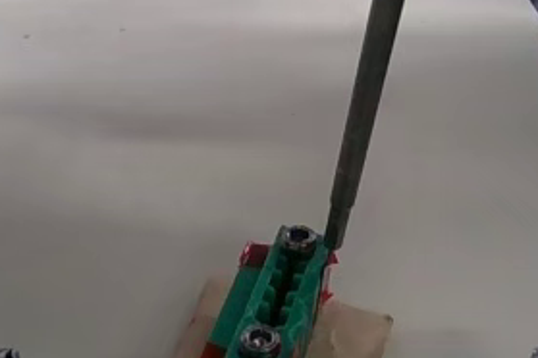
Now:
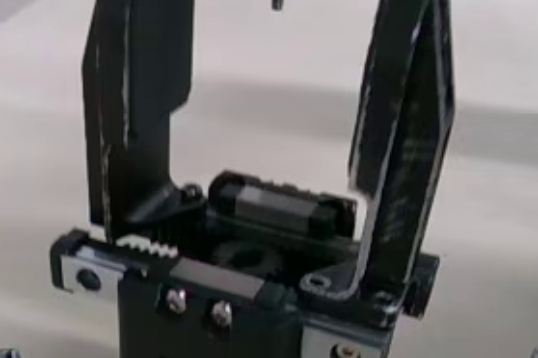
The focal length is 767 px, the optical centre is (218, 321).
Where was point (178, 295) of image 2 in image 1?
out of view
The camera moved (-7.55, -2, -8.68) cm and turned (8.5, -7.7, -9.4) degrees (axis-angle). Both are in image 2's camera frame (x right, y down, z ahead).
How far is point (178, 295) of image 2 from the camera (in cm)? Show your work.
Same point in image 1: out of view, so can't triangulate
Depth ≈ 15.0 cm
